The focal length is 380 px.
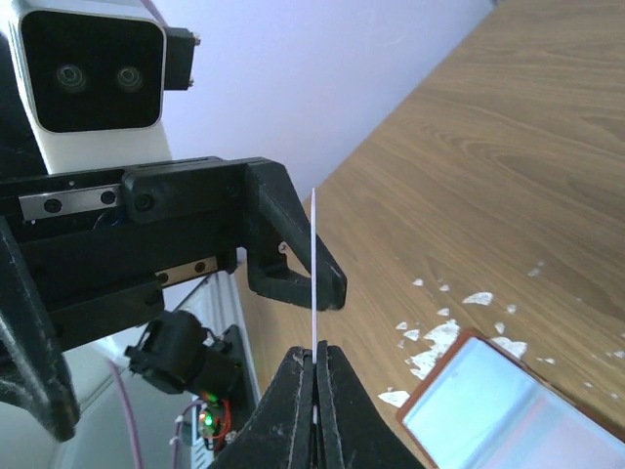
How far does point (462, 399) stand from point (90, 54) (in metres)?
0.323

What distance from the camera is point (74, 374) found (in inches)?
33.56

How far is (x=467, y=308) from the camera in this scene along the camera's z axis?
35.8cm

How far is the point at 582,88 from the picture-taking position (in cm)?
41.9

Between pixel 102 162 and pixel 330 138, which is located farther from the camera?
pixel 330 138

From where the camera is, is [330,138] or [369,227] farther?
[330,138]

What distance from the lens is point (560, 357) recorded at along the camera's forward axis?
0.281 m

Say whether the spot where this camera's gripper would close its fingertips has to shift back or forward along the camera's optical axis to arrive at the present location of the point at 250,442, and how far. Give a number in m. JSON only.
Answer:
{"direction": "back", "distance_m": 0.041}

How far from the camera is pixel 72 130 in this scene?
137mm

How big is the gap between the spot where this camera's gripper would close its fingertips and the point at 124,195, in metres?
0.108

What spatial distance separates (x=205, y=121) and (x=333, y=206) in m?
0.268

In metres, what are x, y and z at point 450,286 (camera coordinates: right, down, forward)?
(0.138, 0.051, 0.385)

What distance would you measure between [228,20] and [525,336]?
60.2cm

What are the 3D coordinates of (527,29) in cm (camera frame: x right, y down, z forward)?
(31.5, -30.4, 55.8)

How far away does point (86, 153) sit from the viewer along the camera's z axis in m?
0.147

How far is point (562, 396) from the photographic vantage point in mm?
264

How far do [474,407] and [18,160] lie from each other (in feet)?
1.089

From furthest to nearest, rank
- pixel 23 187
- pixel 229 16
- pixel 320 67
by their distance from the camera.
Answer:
pixel 320 67 > pixel 229 16 > pixel 23 187

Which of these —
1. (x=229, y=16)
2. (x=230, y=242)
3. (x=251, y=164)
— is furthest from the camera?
(x=229, y=16)

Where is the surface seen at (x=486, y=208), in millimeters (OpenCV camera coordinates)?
(187, -30, 411)

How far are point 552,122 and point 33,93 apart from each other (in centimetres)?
47.0

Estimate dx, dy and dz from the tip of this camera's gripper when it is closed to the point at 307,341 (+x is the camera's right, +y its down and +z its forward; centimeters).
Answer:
(-0.9, 10.1, 38.9)

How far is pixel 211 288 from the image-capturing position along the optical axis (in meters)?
0.773

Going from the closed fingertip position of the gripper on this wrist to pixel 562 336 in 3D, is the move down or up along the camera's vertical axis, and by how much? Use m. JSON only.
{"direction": "down", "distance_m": 0.043}

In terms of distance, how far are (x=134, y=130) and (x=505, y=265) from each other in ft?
1.090

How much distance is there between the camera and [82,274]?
15.6cm

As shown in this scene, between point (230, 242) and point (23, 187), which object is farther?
point (230, 242)
